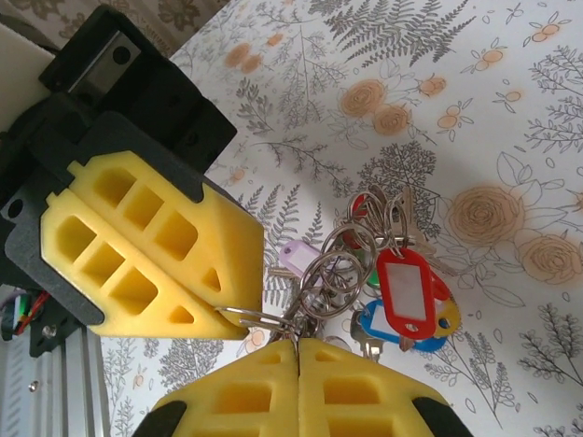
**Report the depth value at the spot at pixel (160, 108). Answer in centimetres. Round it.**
Around 14 cm.

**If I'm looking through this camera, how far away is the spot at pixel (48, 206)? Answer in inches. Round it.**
Around 4 in.

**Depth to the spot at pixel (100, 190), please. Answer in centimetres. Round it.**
Around 10 cm.

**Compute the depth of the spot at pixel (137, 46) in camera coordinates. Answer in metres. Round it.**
Around 0.13 m.

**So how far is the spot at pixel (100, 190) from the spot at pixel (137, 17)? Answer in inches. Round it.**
Around 24 in.

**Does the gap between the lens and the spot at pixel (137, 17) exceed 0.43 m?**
Yes.

